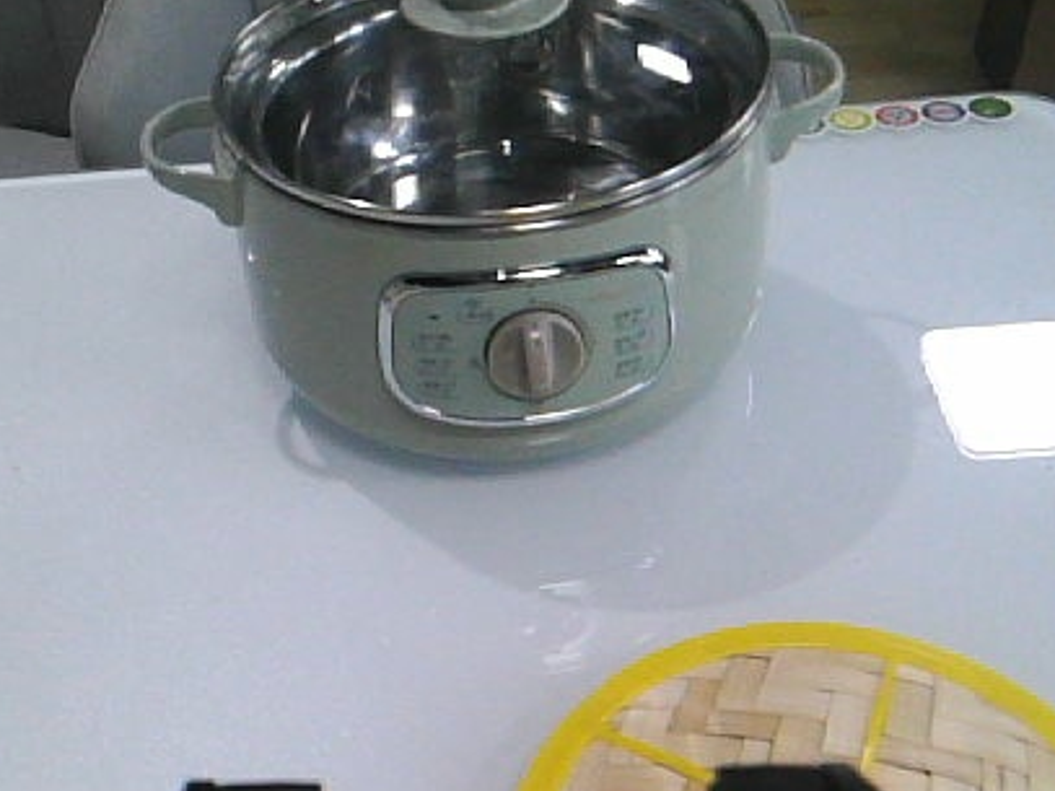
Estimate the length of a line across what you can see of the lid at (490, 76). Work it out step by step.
Physical size ≈ 23.4 cm
Opposite edges: (219, 76), (768, 76)
Size in the image = 768 − 219 = 549 px
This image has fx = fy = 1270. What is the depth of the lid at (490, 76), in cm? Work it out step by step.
Depth = focal length × physical size / size in the image = 1270 × 23.4 / 549 = 54.1 cm
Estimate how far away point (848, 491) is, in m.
0.565
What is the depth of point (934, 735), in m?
0.442
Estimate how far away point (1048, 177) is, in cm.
72.0
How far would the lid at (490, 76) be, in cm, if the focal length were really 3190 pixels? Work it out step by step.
Depth = focal length × physical size / size in the image = 3190 × 23.4 / 549 = 136.0 cm
